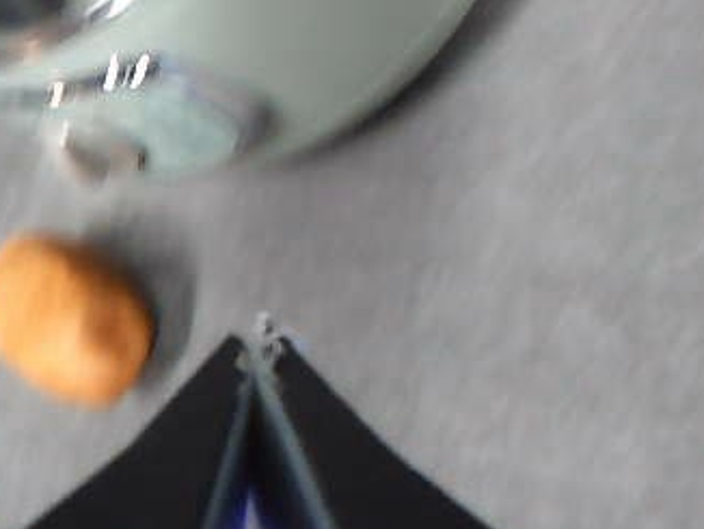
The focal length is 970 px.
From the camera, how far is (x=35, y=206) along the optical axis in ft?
1.62

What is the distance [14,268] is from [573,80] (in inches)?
9.64

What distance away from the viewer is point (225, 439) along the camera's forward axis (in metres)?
0.10

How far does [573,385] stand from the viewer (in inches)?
12.59

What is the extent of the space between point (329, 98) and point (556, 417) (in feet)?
0.42

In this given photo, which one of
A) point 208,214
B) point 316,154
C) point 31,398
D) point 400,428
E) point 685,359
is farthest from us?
point 31,398

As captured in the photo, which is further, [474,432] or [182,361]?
[182,361]

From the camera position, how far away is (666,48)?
32.4 centimetres

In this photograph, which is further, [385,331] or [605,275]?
[385,331]

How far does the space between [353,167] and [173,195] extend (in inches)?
3.89

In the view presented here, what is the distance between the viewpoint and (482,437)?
1.092ft

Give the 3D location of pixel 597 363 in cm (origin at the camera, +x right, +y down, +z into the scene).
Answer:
(7.6, 3.0, 31.7)

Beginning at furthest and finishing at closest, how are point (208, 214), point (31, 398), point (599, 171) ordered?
point (31, 398)
point (208, 214)
point (599, 171)

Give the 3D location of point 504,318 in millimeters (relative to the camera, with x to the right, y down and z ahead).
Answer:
(51, 18, 337)

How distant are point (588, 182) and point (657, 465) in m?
0.09

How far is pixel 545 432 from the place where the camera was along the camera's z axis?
32.2cm

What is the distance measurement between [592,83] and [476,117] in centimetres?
4.3

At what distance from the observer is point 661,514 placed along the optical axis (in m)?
0.30

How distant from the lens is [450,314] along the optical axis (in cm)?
34.8

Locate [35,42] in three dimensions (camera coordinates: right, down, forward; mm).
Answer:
(-99, -70, 294)

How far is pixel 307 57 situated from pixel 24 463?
253 mm

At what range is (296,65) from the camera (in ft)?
1.04

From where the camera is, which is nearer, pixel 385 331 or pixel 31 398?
pixel 385 331
